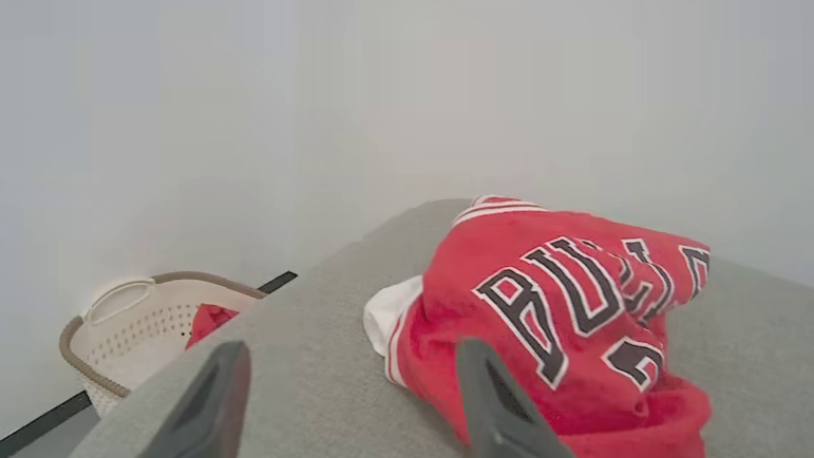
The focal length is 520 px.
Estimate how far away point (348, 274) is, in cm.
40.8
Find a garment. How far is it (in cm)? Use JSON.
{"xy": [547, 282], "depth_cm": 24.5}
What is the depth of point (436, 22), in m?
0.68
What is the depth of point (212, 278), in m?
0.80
